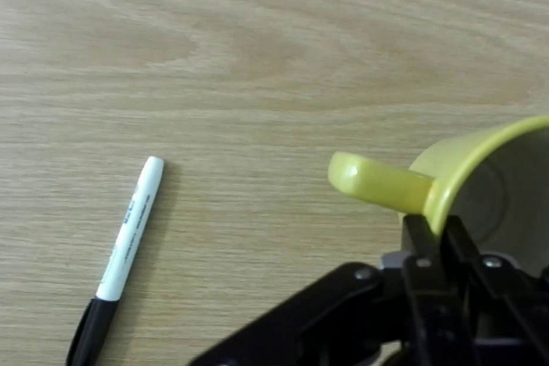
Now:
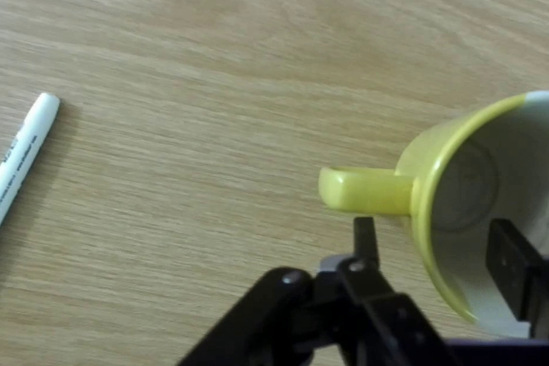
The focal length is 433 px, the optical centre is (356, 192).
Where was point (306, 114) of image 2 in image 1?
[375, 134]
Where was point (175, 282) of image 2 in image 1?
hidden
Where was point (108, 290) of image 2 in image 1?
[224, 327]
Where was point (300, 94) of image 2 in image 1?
[367, 117]
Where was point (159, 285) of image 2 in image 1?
hidden
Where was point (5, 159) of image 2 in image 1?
[126, 220]
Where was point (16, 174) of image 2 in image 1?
[136, 232]
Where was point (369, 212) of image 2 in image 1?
moved
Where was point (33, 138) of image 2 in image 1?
[147, 197]
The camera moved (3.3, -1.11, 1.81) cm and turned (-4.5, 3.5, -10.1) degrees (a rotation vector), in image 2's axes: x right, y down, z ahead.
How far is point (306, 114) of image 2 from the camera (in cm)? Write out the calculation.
Same point in image 1: (375, 134)
Lens distortion: small
Without the rotation = (375, 134) rotated by (4.5, -3.5, 10.1) degrees = (362, 101)
Disparity in x = 362 - 306 = 56 px
Pixels from centre = 362 - 356 = 6 px
Depth = (focal length × move right - pixels from centre × move ahead) / disparity = (433 × 3.3 - 6 × 1.81) / 56 = (1428.9 - 10.86) / 56 = 1418.04 / 56 = 25.3 cm
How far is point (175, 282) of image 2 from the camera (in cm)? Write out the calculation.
Same point in image 1: hidden, so can't triangulate
Depth by eye ≈ 25.6 cm
